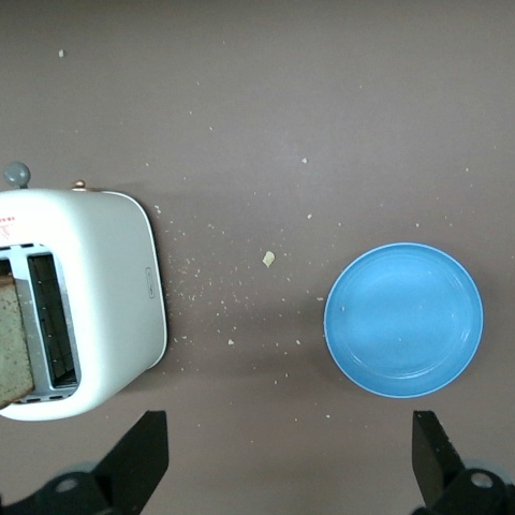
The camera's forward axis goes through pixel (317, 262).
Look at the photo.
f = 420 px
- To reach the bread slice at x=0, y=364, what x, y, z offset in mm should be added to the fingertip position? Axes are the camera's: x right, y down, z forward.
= (-266, 27, 194)
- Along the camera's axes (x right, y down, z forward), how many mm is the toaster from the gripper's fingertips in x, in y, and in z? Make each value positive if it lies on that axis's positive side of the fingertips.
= (-212, -77, 215)
